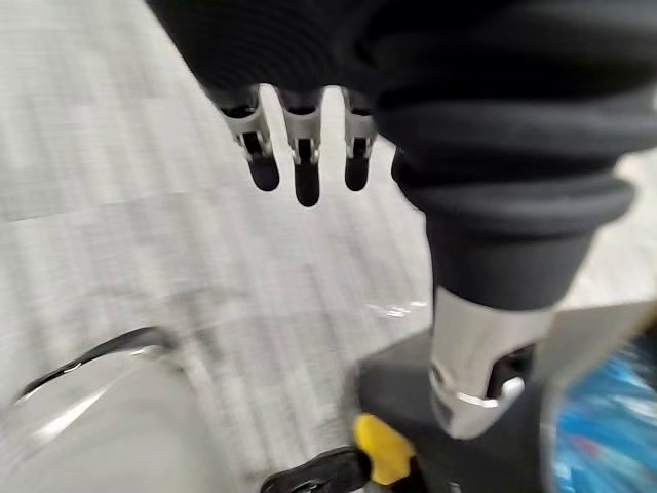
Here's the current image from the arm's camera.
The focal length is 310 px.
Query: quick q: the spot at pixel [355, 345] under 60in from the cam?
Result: Yep
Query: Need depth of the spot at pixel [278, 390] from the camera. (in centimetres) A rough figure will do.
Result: Around 53cm.
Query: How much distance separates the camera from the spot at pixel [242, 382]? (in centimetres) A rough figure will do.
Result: Somewhere near 51cm.
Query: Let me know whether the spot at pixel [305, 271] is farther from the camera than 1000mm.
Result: Nope
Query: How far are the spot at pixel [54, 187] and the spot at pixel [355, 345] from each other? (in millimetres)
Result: That's roughly 569mm.
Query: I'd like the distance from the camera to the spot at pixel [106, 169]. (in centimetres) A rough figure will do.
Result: Approximately 52cm.
